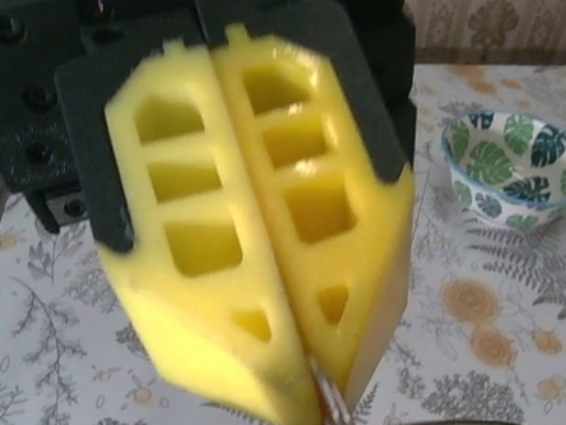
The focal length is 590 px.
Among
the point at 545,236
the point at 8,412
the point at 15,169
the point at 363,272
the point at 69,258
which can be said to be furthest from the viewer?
the point at 545,236

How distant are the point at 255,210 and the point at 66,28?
0.056 meters

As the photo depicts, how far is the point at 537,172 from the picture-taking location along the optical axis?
0.487 meters

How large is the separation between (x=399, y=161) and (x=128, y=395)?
0.928 feet

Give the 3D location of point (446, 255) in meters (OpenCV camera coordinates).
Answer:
(0.123, 0.032, 0.435)

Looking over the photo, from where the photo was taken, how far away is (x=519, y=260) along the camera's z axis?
1.429ft

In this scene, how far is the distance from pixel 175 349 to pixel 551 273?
399mm

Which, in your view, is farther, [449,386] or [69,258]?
[69,258]

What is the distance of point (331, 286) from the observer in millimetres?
88

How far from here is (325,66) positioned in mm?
104

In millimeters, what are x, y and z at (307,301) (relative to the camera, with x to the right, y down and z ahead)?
(4, 13, 87)

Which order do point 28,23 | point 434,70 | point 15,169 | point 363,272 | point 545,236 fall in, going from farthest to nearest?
point 434,70, point 545,236, point 15,169, point 28,23, point 363,272

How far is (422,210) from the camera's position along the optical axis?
0.476 m

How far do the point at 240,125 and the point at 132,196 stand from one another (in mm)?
21

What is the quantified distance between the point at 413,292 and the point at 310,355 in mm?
334

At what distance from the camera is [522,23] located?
2.487 ft

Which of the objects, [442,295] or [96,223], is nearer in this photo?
[96,223]

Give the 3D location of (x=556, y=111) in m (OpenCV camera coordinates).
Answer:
(0.291, -0.108, 0.619)

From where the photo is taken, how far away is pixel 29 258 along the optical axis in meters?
0.413

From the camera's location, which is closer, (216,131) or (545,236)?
(216,131)

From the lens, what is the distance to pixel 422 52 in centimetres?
76.6

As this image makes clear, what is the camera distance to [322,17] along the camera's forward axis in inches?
4.31

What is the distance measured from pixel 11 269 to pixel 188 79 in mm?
349
